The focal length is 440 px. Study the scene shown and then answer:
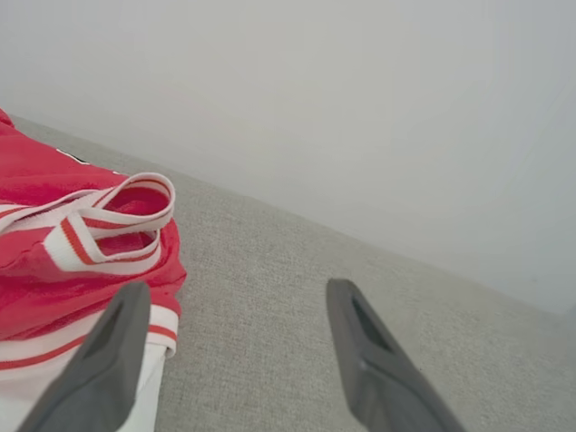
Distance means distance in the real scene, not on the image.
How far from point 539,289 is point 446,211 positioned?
24.8cm

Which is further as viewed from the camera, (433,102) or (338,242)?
(433,102)

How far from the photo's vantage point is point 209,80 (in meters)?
0.561

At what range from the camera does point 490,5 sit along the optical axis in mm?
553

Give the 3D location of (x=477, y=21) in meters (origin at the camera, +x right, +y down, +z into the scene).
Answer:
(0.221, -0.228, 0.561)

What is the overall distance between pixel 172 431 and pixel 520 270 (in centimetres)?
70.8

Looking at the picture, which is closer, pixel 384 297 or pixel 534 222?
pixel 384 297

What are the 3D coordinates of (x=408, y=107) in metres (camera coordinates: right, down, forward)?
(0.154, -0.138, 0.603)

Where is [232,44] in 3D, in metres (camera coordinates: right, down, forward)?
(-0.067, -0.204, 0.544)

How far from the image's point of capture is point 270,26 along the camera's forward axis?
1.768ft

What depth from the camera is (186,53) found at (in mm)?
544

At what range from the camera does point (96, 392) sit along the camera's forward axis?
0.070 metres

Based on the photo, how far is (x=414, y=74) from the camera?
1.916 ft

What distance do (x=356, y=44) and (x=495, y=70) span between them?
18.1cm

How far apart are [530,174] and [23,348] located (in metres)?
0.680

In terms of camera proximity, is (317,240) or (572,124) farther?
(572,124)

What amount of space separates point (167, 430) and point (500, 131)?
592 mm

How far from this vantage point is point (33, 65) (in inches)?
21.01

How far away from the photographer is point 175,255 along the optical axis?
0.821 feet

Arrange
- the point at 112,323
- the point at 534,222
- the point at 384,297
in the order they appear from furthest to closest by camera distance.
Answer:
the point at 534,222
the point at 384,297
the point at 112,323

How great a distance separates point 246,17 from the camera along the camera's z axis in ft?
1.746

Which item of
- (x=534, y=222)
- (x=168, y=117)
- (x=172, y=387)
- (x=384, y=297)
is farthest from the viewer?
(x=534, y=222)

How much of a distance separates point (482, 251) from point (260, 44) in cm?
46.5
